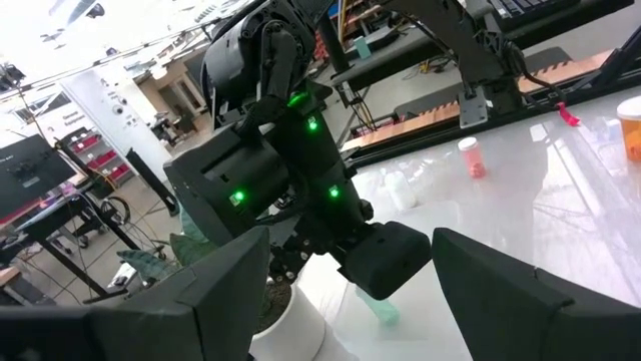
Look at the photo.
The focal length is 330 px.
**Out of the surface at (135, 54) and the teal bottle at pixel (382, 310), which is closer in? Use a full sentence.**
Comparing how far the surface at (135, 54) and the teal bottle at pixel (382, 310) are from the camera, the nearer is the teal bottle at pixel (382, 310).

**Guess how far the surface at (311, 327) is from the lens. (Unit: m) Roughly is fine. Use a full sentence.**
The surface at (311, 327) lies at roughly 0.38 meters from the camera.

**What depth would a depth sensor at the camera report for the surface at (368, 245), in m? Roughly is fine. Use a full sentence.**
The depth at the surface at (368, 245) is 0.25 meters.

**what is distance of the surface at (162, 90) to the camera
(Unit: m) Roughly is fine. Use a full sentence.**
The camera is separated from the surface at (162, 90) by 4.55 meters.

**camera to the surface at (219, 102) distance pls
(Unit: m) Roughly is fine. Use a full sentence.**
The surface at (219, 102) has a depth from the camera of 0.24 meters.

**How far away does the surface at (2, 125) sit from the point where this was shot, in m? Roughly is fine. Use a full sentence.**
The surface at (2, 125) has a depth from the camera of 3.26 meters.

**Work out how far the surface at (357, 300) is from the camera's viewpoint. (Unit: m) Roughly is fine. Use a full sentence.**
The surface at (357, 300) is at a depth of 0.43 meters.

